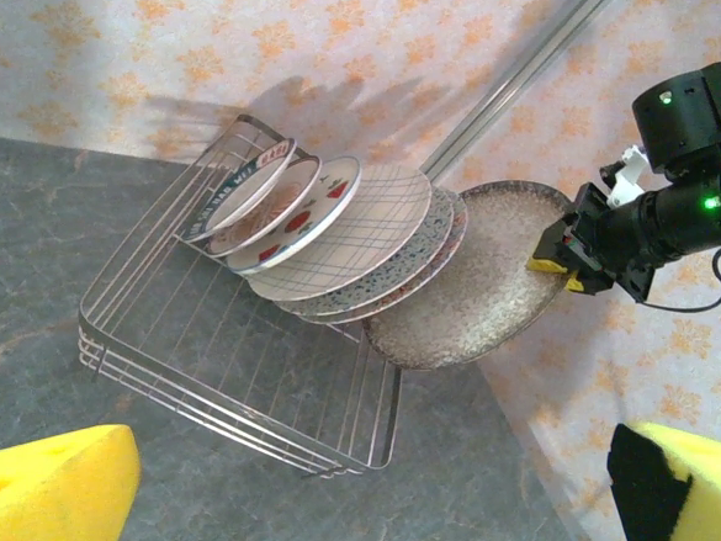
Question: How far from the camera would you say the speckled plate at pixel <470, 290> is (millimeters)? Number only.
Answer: 543

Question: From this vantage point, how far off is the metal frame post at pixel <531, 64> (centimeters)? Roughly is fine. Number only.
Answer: 79

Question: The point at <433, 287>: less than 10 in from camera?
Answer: No.

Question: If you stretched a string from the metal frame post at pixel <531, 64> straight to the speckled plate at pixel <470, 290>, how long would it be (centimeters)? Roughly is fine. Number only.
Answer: 46

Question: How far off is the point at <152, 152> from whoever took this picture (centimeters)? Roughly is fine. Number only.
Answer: 66

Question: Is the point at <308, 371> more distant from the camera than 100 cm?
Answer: No.

